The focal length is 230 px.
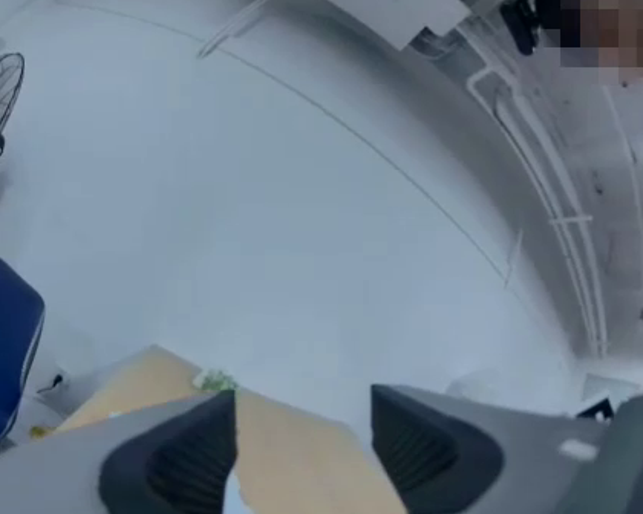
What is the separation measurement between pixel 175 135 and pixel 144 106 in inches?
9.77

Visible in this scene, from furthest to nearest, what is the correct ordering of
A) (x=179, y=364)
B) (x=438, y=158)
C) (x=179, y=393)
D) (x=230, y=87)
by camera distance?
(x=438, y=158)
(x=230, y=87)
(x=179, y=364)
(x=179, y=393)

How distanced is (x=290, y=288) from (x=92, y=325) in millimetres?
891

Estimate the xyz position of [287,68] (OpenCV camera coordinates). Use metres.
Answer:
(-0.172, -1.105, 1.148)

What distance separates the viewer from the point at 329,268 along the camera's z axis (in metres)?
1.124

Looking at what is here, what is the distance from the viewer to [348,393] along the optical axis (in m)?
1.088

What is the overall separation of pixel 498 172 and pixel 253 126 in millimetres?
2299

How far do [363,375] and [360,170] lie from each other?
3.674 ft

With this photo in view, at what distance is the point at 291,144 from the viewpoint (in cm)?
111.0

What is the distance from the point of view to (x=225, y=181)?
962 millimetres

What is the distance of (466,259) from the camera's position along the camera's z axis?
159.4 centimetres

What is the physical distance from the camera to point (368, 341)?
117.3cm

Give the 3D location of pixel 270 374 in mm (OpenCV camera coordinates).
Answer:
(-224, 527, 939)

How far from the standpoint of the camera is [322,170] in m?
1.166

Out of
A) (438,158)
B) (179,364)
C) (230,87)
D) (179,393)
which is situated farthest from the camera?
(438,158)

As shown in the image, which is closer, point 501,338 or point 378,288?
point 378,288

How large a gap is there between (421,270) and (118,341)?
63.95 inches

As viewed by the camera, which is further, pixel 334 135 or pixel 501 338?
pixel 501 338

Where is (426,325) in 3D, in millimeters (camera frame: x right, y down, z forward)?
(664, 416, 1364)

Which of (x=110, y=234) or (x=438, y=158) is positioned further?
(x=438, y=158)

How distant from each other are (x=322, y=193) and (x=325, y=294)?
1.649 ft

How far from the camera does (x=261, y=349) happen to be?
93.9cm

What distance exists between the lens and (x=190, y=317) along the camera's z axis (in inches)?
33.07
